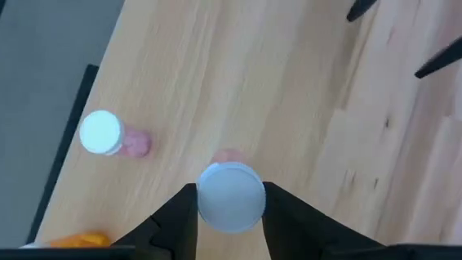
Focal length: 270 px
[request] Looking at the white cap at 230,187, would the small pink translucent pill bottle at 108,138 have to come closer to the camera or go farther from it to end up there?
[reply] Closer.
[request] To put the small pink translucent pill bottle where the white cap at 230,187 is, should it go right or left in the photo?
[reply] Right.
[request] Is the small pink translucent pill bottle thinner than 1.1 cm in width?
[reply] No.
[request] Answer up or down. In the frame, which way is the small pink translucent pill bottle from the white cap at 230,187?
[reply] Up.
